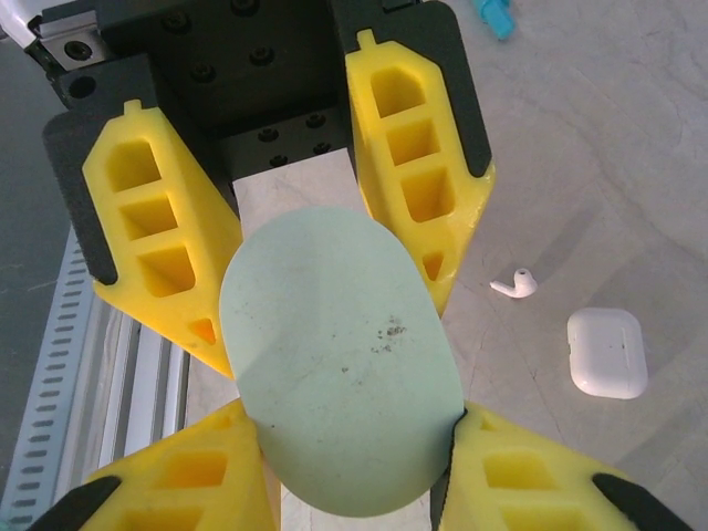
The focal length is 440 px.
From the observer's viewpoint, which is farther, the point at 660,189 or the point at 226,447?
the point at 660,189

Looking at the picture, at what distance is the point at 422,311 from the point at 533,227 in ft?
0.984

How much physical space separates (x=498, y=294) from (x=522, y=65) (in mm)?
245

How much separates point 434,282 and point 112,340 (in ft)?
1.133

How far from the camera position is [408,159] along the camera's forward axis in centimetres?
10.1

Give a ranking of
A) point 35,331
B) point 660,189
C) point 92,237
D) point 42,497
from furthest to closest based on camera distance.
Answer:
point 35,331, point 660,189, point 42,497, point 92,237

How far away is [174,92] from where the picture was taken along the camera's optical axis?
0.376ft

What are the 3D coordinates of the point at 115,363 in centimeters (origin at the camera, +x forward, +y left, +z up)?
(34.9, 18.9, -7.8)

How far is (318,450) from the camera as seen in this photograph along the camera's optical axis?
0.078 m

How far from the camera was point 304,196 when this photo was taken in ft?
1.291

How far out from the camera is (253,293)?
82 millimetres

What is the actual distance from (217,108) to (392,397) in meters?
0.096

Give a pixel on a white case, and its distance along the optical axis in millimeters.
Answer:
[607,352], 279 millimeters

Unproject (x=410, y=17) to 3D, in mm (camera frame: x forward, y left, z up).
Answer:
(94, -14, 54)

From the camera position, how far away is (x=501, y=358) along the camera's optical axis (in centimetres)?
30.7

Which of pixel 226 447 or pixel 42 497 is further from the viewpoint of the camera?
pixel 42 497

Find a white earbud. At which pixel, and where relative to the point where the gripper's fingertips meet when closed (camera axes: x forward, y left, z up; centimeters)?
[521,285], offset (22.3, -12.4, 2.1)

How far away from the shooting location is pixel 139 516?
57mm

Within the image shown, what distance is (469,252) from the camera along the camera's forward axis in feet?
1.135
